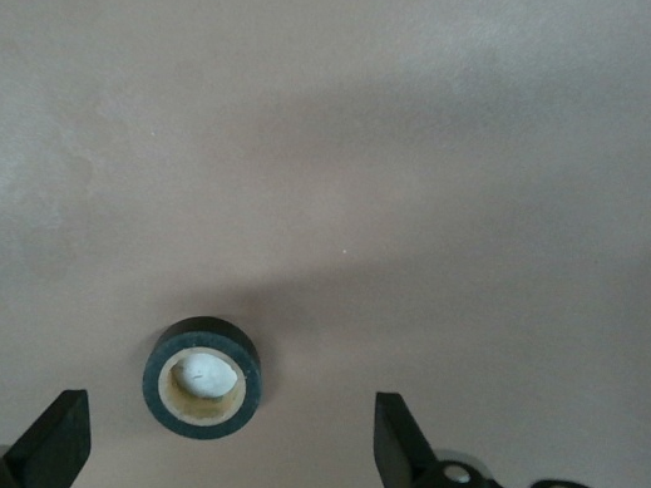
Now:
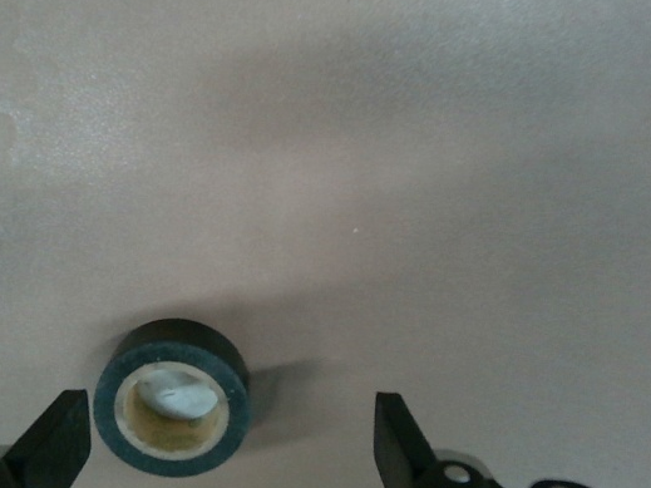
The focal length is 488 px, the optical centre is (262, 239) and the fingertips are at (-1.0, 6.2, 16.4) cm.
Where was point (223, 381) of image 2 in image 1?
[242, 363]
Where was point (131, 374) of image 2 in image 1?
[172, 356]
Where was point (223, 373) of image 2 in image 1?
[242, 356]
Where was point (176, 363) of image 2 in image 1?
[207, 348]
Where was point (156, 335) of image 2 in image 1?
[192, 327]
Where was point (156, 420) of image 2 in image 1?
[188, 395]
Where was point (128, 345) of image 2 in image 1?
[170, 334]
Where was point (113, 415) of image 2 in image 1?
[157, 388]
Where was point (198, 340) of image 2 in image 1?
[224, 332]
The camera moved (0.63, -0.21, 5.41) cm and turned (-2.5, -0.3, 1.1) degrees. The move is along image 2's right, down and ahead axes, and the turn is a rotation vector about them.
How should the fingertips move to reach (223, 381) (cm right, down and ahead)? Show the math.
Match in image 1: (242, 363)
Lens distortion: small
With the camera's turn undone = (242, 363) rotated by (2.5, 0.3, -1.1) degrees = (247, 341)
Disparity in y = 341 - 381 = -40 px
Pixels from centre = 341 - 239 = 102 px
Depth = (focal length * move down - pixels from centre * move ahead) / disparity = (488 * (-0.21) - 102 * 5.41) / (-40) = (-102.48 - 551.82) / (-40) = -654.3 / (-40) = 16.4 cm
Right of the camera = (x - centre x) * depth / focal length = (223 - 262) * 16.4 / 488 = -1.3 cm
Down from the camera = (y - centre y) * depth / focal length = (381 - 239) * 16.4 / 488 = 4.8 cm
From the fingertips = (right, down, depth) - fingertips = (-1.3, 4.8, 16.4) - (-1.0, 6.2, 16.4) = (-0.3, -1.4, 0.0) cm
Is that point where the fingertips would close? maybe
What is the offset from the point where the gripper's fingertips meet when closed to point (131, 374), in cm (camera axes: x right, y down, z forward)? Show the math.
Match in image 1: (172, 356)
Lens distortion: small
With the camera's turn undone = (172, 356) rotated by (2.5, 0.3, -1.1) degrees = (178, 335)
Disparity in x = 178 - 131 = 47 px
Pixels from centre = 178 - 262 = -84 px
Depth = (focal length * move right - pixels from centre * move ahead) / disparity = (488 * 0.63 - (-84) * 5.41) / 47 = (307.44 - (-454.44)) / 47 = 761.88 / 47 = 16.2 cm
Right of the camera = (x - centre x) * depth / focal length = (131 - 262) * 16.2 / 488 = -4.3 cm
Down from the camera = (y - centre y) * depth / focal length = (374 - 239) * 16.2 / 488 = 4.5 cm
From the fingertips = (right, down, depth) - fingertips = (-4.3, 4.5, 16.2) - (-1.0, 6.2, 16.4) = (-3.3, -1.7, -0.2) cm
Is that point where the fingertips would close? no
